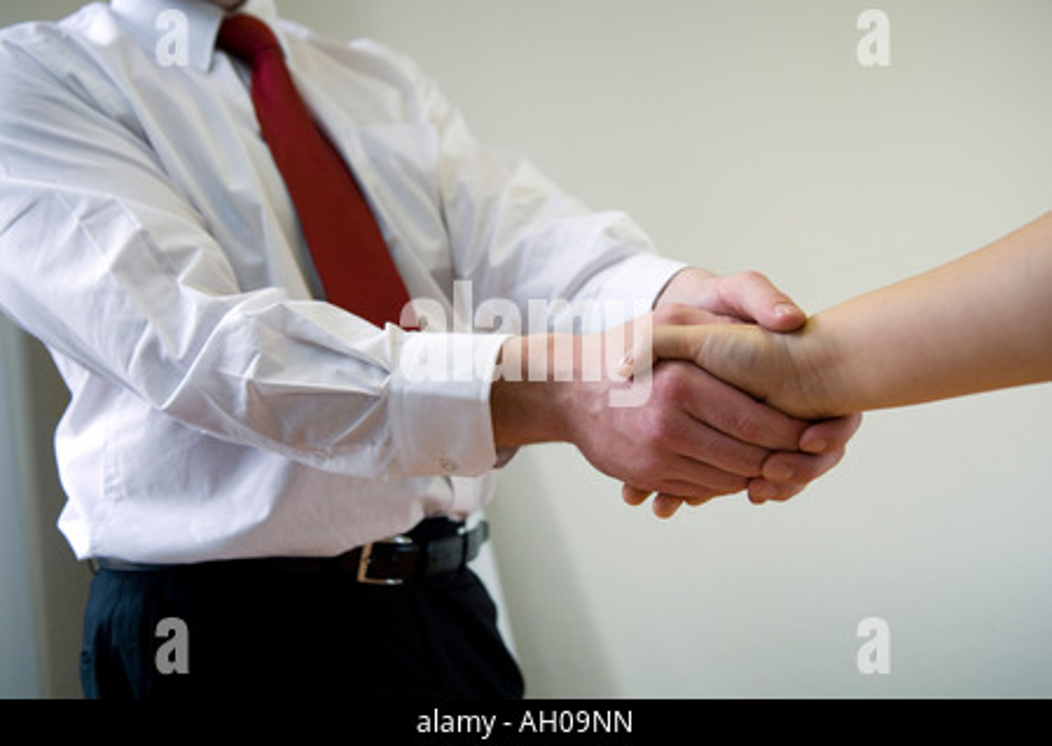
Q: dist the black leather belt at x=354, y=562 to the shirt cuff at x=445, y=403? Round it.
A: 8 inches
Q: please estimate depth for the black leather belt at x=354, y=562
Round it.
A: 45 inches
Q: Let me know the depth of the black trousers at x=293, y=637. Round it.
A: 44 inches
